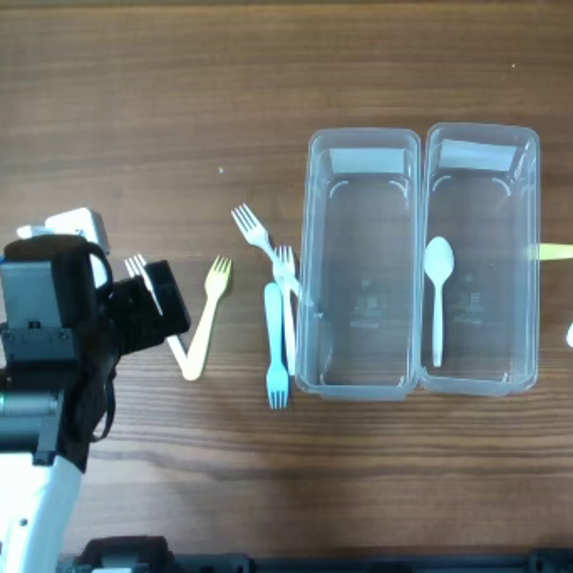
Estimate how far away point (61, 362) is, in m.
0.540
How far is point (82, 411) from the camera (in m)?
0.505
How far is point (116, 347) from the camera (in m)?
0.617
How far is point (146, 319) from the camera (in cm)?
66.4
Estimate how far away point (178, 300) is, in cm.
68.1
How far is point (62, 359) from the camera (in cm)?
54.0
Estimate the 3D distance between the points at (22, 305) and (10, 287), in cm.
1.5
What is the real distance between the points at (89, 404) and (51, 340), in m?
0.056
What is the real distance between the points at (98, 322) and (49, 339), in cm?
7.7
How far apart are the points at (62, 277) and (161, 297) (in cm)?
14.6
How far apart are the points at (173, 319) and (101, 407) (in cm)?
15.8
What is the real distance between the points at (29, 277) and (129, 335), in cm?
15.4
